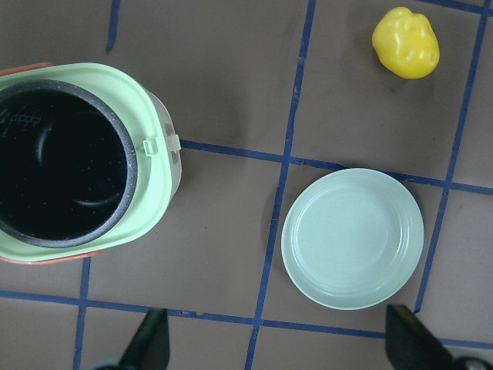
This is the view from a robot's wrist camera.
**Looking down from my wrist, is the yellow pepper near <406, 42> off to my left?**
no

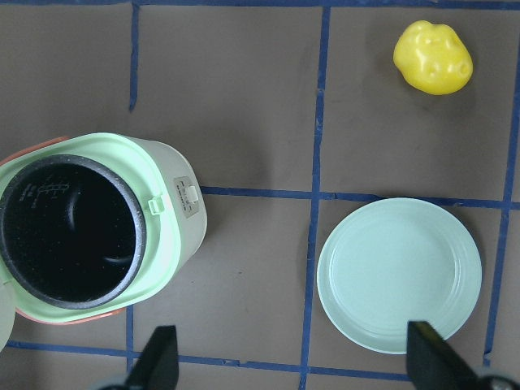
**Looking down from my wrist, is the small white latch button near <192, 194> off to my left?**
yes

